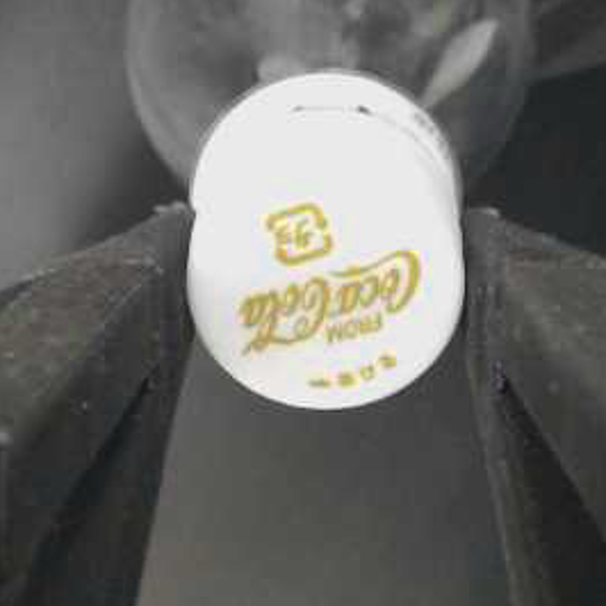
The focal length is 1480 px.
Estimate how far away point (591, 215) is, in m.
0.365
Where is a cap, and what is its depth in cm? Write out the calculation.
Location: (324, 258)
Edge pixels: (325, 71), (325, 408)
Size in pixels = 408 - 71 = 337 px
Actual size ≈ 3.8 cm
Distance = focal length × actual size / size in pixels = 1480 × 3.8 / 337 = 16.7 cm
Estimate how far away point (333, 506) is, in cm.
40.1
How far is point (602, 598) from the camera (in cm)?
11.9
